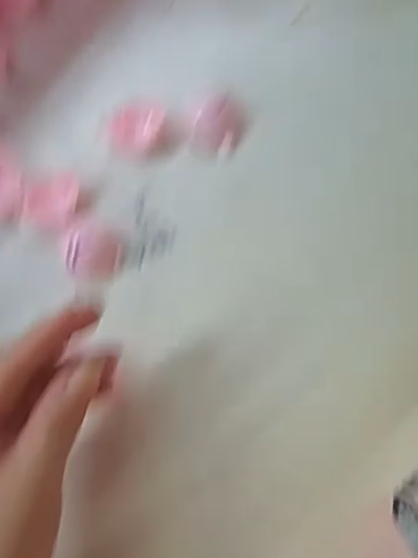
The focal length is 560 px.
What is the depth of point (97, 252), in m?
0.308
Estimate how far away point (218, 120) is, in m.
0.319
